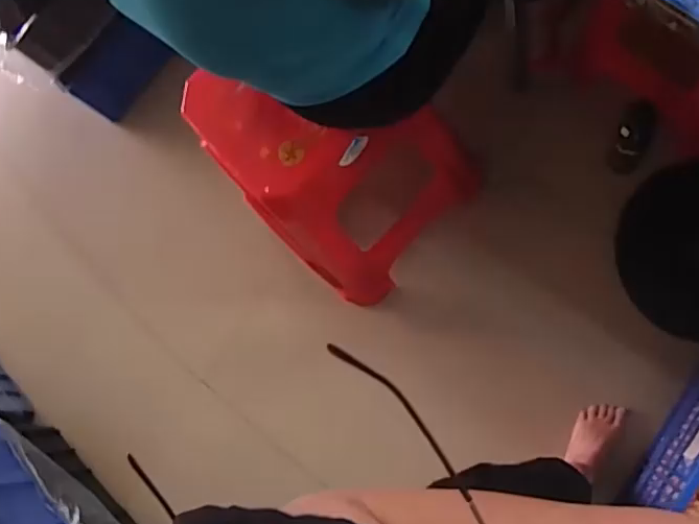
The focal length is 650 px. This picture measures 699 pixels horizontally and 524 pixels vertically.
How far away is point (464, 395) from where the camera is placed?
4.072ft

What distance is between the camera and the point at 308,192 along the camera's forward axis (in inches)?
36.64

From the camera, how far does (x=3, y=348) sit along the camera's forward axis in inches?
76.51

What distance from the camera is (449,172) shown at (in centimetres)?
116.5

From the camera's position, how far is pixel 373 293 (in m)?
1.28

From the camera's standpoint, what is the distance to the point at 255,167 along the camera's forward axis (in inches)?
36.51

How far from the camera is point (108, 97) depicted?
1449 millimetres

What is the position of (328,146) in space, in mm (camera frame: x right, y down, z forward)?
(-33, -163, 914)

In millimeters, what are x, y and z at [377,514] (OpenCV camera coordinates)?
(10, 137, 331)

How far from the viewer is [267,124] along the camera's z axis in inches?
36.57

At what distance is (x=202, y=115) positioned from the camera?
3.172ft

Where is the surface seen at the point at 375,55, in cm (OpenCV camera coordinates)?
(2.4, -23.0, 69.6)
